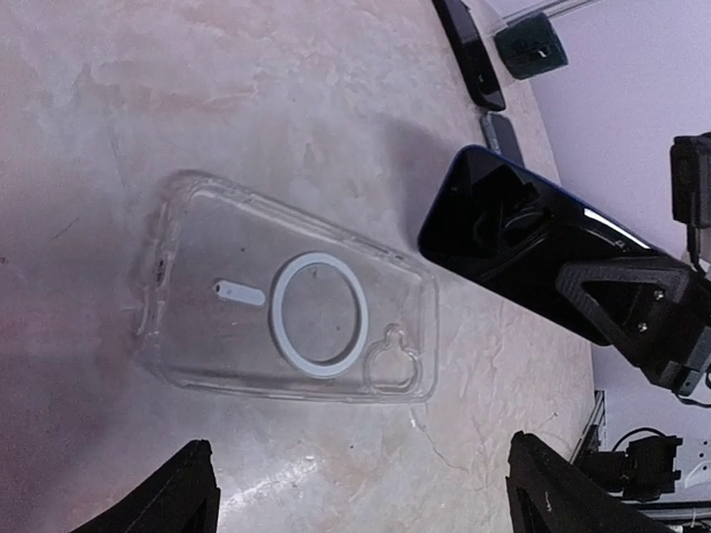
Find the distance between point (271, 242) and point (459, 43). Use meters. About 0.320m.
quick q: point (177, 54) under 0.056m from the cam? Answer yes or no. No
Please tell me the depth of point (513, 170) as seen from the camera. Use meters. The camera is 0.194m from point (513, 170).
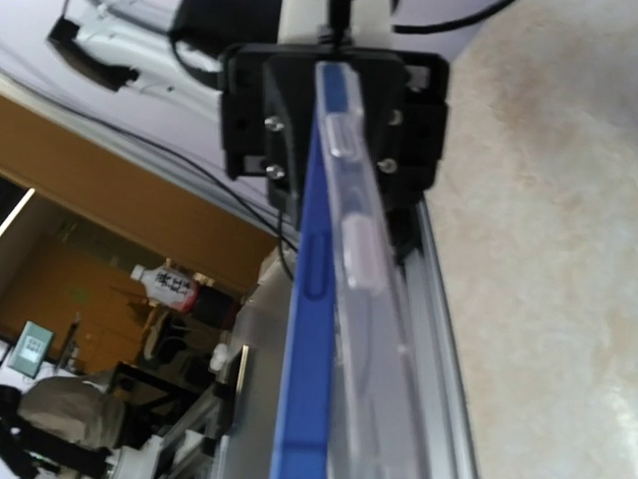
Find the distance between point (113, 338) and point (104, 296). Use meters. About 0.725m.
quick q: point (561, 95) under 0.8m from the cam? Answer yes or no. Yes
Please tell me the depth of point (255, 271) as seen from the camera. Use meters. The camera is 1.785m from point (255, 271).
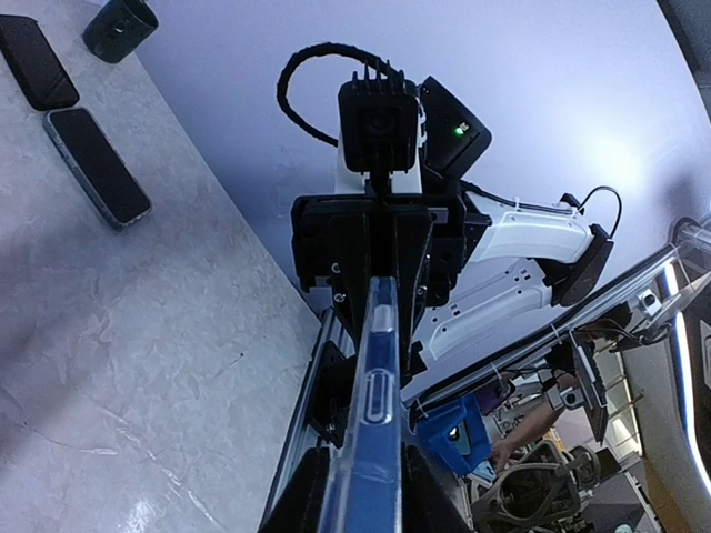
Find the distance between point (646, 360) and point (64, 20). Use meters. About 5.506m.
quick q: point (427, 215) under 0.09m from the cam? Answer yes or no. No
Please tell me the depth of point (550, 498) as seen from the camera. Use meters. The camera is 1.741m from point (550, 498).
